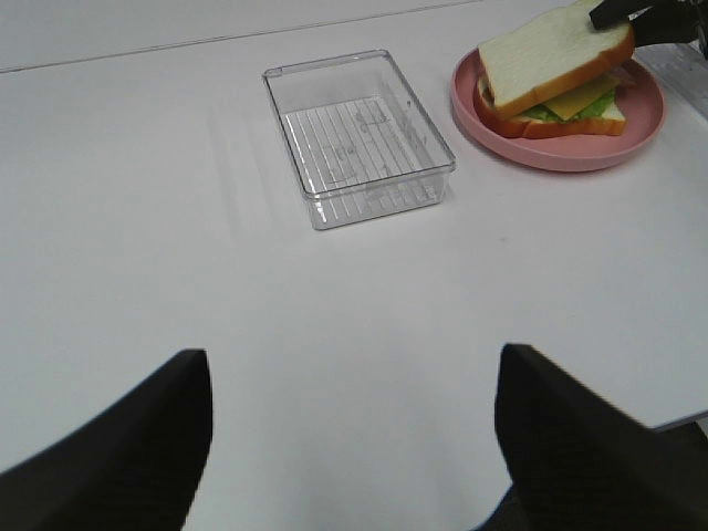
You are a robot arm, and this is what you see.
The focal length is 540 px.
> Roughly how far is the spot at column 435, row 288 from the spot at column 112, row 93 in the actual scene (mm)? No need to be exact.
approx. 421 mm
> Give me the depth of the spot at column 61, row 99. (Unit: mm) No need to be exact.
approx. 598 mm
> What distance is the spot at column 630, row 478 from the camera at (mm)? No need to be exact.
approx. 70 mm
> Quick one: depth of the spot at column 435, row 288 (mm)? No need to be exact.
approx. 433 mm
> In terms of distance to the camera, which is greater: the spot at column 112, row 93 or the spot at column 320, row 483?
the spot at column 112, row 93
